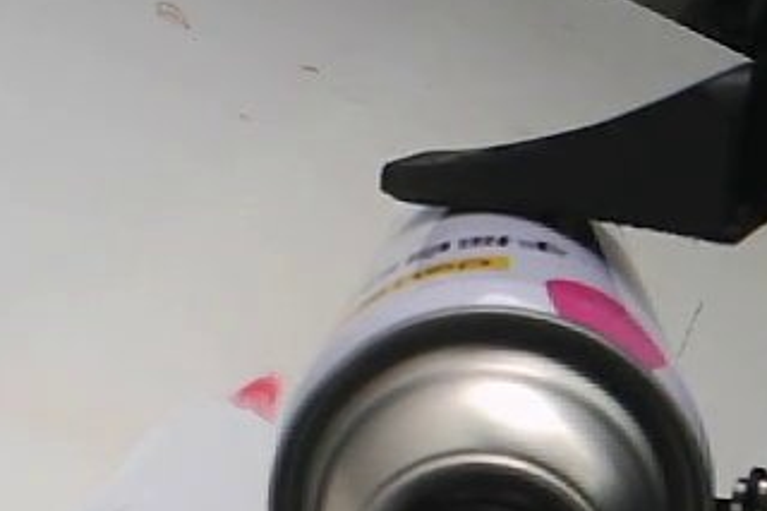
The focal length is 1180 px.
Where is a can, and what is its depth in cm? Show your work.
Position in the image: (494, 411)
Endpoints: (298, 391), (713, 490)
Span in pixels = √((713 - 298)² + (490 - 391)²) = 427 px
Real span ≈ 5.4 cm
Distance = focal length × real span / span in pixels = 1180 × 5.4 / 427 = 14.9 cm
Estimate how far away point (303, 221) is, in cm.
48.9
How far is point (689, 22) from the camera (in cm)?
288.2
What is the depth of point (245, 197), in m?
0.49
